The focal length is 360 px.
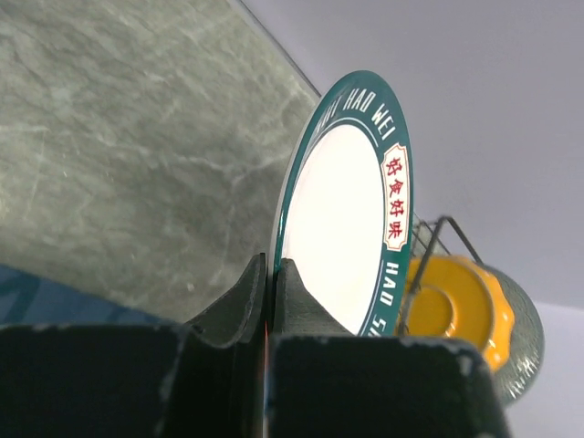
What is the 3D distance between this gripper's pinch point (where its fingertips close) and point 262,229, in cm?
25.6

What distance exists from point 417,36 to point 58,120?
1.065ft

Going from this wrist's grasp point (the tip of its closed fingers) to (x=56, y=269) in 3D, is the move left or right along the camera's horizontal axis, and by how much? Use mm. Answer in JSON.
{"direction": "left", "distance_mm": 169}

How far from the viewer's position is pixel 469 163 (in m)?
0.49

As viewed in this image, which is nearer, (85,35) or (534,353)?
(85,35)

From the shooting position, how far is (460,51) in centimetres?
34.1

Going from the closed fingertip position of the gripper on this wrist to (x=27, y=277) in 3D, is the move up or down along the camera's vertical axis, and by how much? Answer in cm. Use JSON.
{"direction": "down", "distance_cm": 2.2}

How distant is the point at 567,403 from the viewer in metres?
0.74

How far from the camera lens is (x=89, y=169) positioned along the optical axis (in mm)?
278

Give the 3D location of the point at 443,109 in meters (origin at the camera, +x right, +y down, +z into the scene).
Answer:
(0.181, -0.133, 0.419)

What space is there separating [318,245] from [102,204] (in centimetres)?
19.2

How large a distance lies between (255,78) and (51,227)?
24.8 cm

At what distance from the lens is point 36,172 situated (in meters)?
0.25

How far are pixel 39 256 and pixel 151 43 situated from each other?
7.81 inches

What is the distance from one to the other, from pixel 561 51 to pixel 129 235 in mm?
403

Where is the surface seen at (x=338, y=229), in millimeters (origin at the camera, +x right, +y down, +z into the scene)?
(29, 5, 213)

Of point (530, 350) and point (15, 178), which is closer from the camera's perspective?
point (15, 178)

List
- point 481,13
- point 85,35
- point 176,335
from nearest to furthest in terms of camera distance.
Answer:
point 176,335, point 85,35, point 481,13

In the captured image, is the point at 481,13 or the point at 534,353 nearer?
the point at 481,13

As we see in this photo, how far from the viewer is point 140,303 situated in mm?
308

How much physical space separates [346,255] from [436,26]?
24.7 cm

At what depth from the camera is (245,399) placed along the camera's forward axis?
2.41 inches

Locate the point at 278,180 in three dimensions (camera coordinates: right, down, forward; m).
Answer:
(-0.014, -0.048, 0.419)

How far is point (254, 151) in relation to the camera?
1.287 ft

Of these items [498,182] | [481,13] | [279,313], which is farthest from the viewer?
[498,182]

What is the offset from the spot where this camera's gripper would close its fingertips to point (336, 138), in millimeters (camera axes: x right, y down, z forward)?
(30, -62, 40)

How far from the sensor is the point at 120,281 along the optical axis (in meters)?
0.30
